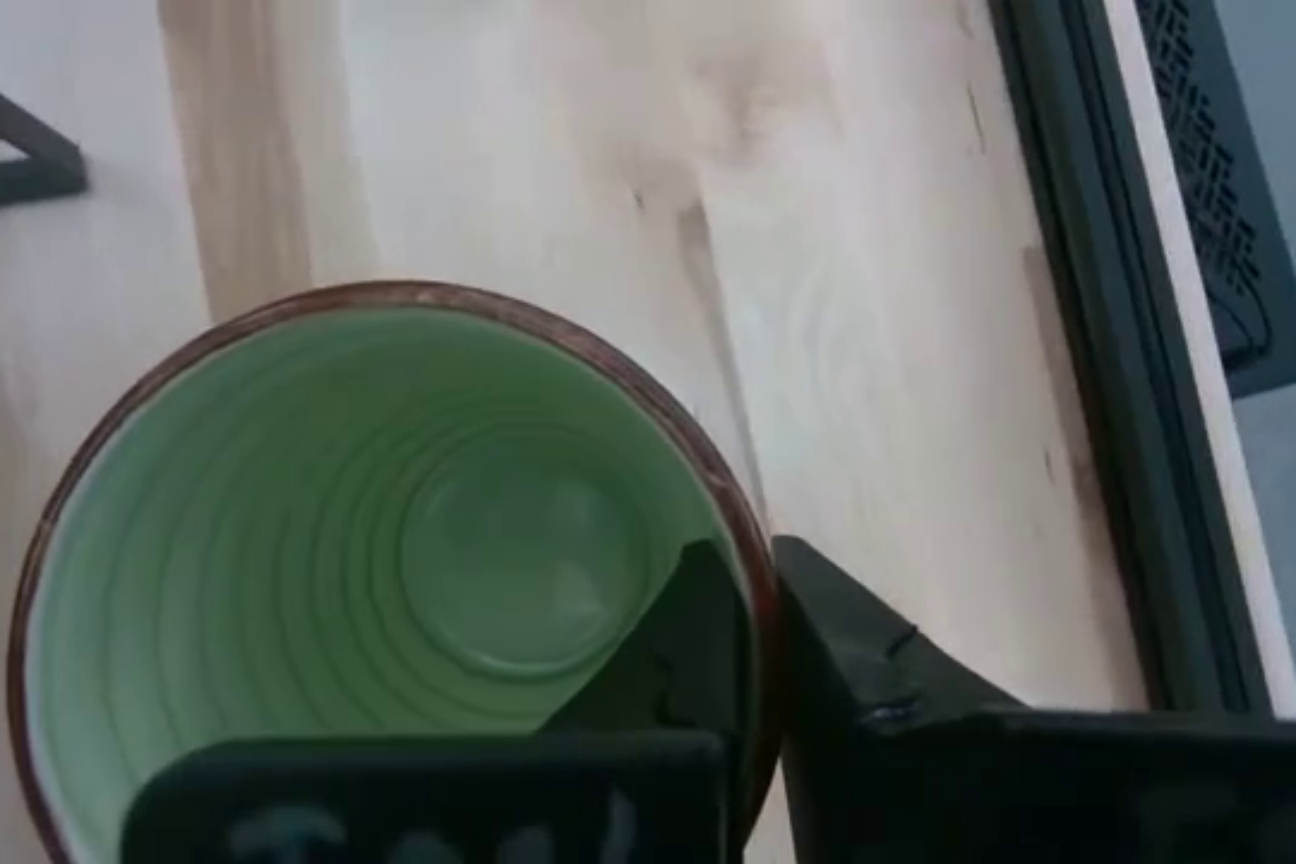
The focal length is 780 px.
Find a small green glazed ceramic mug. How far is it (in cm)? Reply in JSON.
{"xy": [380, 505], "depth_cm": 13.9}
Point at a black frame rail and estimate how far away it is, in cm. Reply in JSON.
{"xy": [1170, 526], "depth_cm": 20.6}
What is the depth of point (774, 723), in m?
0.085
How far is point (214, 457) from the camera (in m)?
0.104
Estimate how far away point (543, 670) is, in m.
0.172
